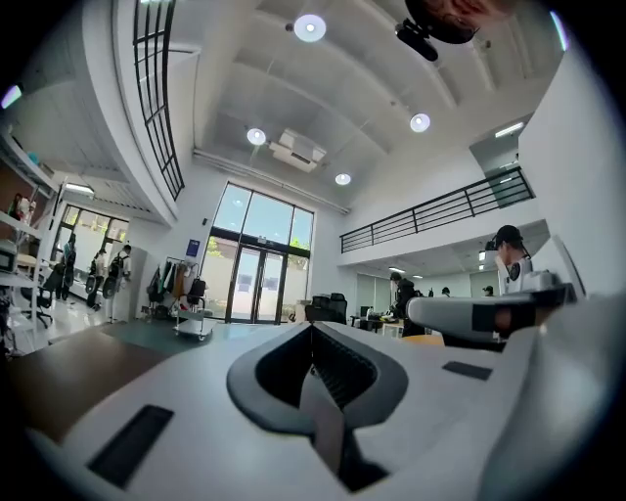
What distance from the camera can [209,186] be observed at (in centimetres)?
395.2

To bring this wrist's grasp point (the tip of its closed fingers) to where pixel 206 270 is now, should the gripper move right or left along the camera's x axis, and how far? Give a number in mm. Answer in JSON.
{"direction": "left", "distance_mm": 3104}

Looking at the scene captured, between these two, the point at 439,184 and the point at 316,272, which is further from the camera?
the point at 316,272

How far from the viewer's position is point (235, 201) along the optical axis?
4.628 meters

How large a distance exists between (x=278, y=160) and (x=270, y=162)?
34.8cm

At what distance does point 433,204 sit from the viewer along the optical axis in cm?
331.3

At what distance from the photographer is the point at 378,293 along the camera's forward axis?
704.0 centimetres

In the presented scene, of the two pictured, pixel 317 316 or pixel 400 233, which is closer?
pixel 317 316

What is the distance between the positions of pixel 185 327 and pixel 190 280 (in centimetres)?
131.8

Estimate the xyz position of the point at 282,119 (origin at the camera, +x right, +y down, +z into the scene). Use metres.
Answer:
(-0.940, -4.183, 3.782)

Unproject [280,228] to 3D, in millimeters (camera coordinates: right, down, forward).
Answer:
(-1167, -796, 5395)

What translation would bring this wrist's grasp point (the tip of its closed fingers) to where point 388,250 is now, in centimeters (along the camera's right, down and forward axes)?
(240.3, -4.6, 417.5)

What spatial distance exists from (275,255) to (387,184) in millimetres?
4825

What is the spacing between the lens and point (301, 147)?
3922 millimetres

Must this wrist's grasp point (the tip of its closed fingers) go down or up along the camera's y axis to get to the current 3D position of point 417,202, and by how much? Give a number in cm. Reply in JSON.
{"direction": "up", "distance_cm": 148.4}

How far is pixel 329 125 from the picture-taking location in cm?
399.5

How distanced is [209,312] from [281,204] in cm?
453.0

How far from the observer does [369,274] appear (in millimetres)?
6827

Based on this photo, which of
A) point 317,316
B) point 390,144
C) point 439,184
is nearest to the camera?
point 317,316

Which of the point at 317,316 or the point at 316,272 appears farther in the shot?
the point at 316,272

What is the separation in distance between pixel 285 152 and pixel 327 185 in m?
2.815

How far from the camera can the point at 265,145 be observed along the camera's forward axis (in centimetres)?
447.8

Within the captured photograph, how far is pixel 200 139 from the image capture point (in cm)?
322.5

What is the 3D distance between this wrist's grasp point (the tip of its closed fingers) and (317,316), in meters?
2.201

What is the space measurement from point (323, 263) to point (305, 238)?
1.236 metres

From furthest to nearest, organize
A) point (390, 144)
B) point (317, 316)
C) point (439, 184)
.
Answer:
point (390, 144), point (439, 184), point (317, 316)

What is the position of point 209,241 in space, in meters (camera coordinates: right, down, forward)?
(-3.116, -0.263, 3.998)
